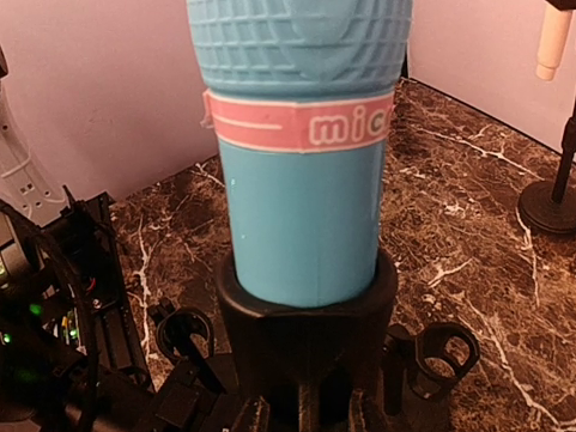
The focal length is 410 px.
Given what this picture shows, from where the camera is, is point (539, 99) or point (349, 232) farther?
point (539, 99)

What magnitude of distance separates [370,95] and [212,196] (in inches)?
24.98

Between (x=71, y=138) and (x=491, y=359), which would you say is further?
(x=71, y=138)

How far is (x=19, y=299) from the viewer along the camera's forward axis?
198 mm

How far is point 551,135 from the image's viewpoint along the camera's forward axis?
614mm

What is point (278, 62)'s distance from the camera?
0.060m

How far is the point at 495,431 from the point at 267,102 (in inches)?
15.58

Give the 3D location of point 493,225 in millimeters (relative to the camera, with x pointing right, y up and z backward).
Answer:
(280, -14, -511)

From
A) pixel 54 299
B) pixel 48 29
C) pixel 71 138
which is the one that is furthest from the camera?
pixel 71 138

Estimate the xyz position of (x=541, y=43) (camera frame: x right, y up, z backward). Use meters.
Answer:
(0.297, 0.203, -0.389)

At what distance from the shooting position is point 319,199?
0.240 ft

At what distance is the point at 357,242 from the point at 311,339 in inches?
0.91

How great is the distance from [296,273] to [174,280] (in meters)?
0.509

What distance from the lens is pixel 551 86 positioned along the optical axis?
567 millimetres

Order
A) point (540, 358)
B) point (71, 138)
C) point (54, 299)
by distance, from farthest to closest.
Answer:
point (71, 138), point (540, 358), point (54, 299)

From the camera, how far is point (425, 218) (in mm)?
551

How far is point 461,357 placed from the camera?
39.0 centimetres

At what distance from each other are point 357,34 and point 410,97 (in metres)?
0.823

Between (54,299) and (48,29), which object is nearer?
(54,299)

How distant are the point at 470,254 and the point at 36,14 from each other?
2.473ft

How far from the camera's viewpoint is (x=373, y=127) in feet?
0.230

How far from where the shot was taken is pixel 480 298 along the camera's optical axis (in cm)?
43.6

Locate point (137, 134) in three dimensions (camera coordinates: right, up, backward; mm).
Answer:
(-289, 153, -737)
